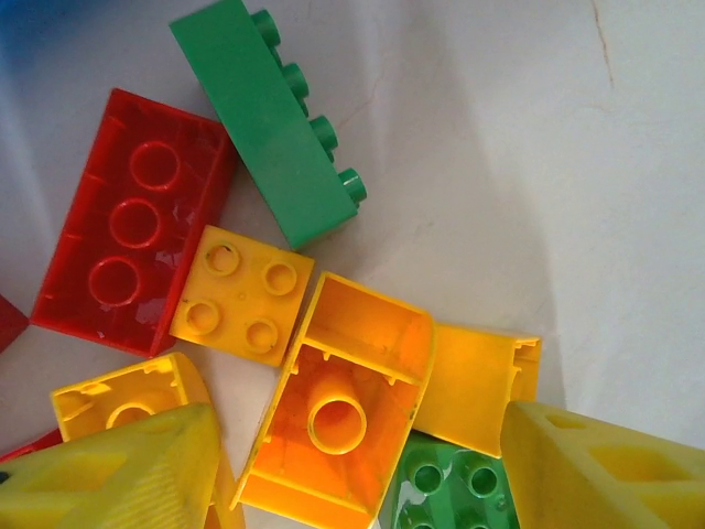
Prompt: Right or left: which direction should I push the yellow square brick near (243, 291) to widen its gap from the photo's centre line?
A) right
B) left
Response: B)

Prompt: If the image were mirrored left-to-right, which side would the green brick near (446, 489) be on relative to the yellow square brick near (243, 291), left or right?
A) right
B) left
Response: B)

